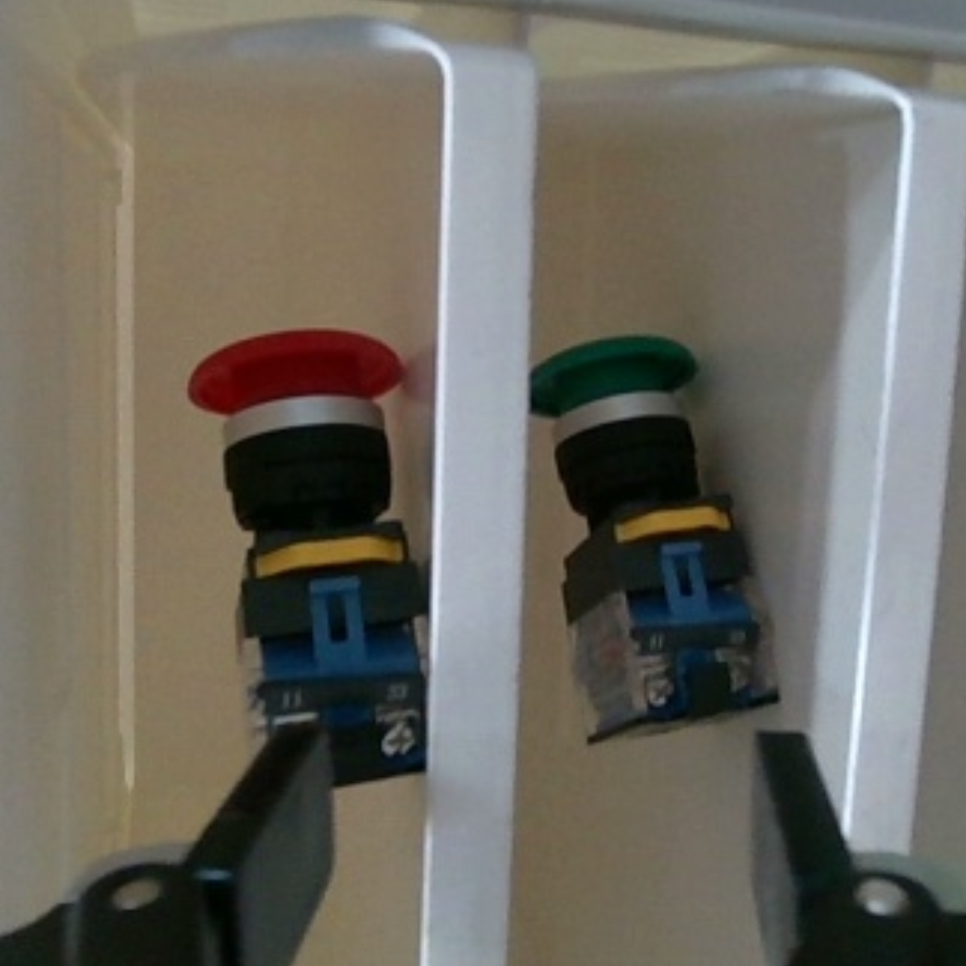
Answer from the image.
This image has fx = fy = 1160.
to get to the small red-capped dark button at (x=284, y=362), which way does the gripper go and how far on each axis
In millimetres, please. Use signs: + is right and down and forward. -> [-47, -63, 45]
